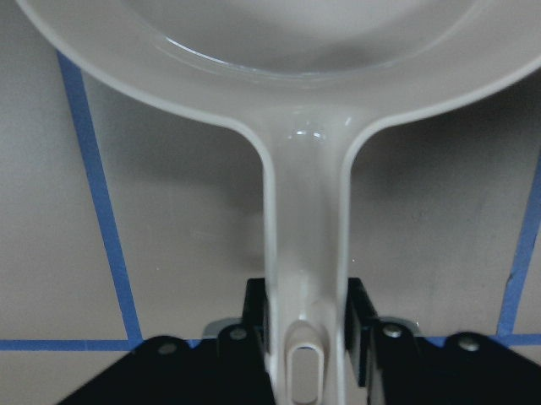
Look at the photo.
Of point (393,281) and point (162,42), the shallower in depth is point (162,42).
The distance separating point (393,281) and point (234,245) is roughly 97 millimeters.
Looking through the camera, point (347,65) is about 188 millimeters away.
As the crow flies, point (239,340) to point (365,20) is 147 millimeters.
